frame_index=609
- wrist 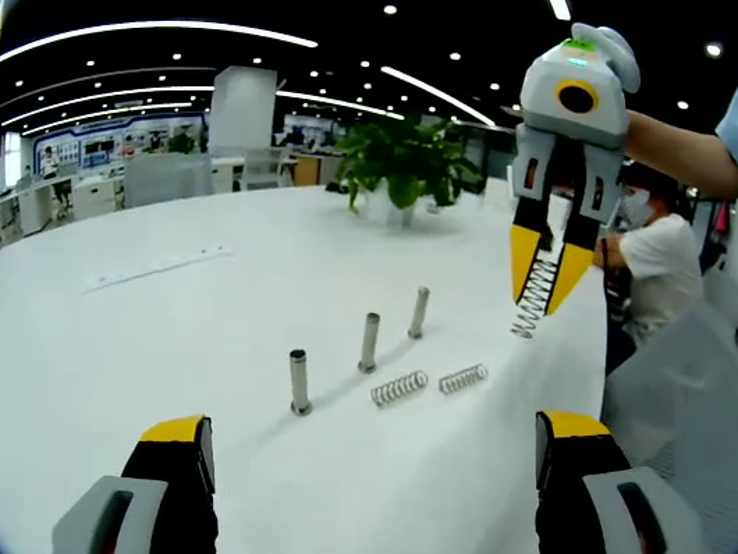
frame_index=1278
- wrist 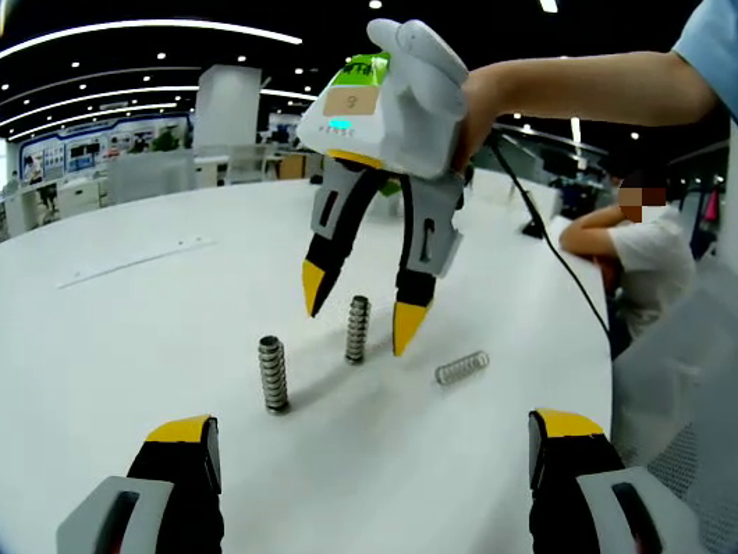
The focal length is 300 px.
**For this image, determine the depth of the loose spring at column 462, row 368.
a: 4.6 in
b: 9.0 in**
b

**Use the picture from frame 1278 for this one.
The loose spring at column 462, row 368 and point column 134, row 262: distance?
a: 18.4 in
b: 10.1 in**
a

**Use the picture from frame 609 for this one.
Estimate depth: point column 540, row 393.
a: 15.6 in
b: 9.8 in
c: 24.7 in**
b

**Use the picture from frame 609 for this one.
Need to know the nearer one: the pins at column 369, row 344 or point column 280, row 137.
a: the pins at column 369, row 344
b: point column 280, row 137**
a

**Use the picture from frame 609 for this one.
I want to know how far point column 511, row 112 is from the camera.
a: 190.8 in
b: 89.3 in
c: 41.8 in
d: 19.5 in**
a

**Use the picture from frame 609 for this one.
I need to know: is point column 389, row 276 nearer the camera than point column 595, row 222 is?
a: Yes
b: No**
b

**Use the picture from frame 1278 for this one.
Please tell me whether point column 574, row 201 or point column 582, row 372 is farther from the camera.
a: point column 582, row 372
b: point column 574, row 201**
b

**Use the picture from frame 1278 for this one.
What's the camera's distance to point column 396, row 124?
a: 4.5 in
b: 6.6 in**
a

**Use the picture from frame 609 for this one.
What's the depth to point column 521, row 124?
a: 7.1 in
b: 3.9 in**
a

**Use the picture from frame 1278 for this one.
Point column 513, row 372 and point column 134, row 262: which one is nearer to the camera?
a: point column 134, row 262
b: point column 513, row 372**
b

